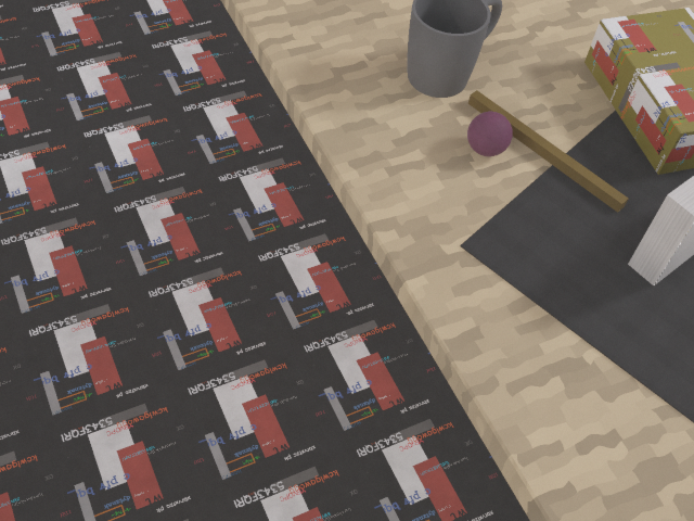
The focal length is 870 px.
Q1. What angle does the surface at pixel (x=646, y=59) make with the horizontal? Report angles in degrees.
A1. 0 degrees

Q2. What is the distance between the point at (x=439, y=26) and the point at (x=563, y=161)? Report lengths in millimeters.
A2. 181 mm

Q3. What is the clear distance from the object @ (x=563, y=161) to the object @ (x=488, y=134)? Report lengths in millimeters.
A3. 13 mm

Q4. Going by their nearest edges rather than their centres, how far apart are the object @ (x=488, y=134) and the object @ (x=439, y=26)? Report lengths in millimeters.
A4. 49 mm

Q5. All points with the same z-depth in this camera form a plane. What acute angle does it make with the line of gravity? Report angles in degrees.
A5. 53 degrees

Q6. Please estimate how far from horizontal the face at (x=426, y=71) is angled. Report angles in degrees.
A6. 84 degrees

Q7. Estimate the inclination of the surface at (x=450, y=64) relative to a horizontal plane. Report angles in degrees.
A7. 86 degrees

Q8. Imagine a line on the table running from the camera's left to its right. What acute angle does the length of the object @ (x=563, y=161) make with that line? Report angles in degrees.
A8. 46 degrees

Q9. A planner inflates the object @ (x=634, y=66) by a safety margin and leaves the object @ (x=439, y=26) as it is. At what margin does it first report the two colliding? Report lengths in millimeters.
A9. 93 mm

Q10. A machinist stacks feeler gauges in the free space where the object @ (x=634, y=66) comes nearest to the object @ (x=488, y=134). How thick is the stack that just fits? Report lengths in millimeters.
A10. 123 mm

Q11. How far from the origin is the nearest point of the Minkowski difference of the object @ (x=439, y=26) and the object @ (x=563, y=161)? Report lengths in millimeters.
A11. 14 mm

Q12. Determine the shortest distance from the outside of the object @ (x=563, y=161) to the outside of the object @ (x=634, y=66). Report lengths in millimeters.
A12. 55 mm

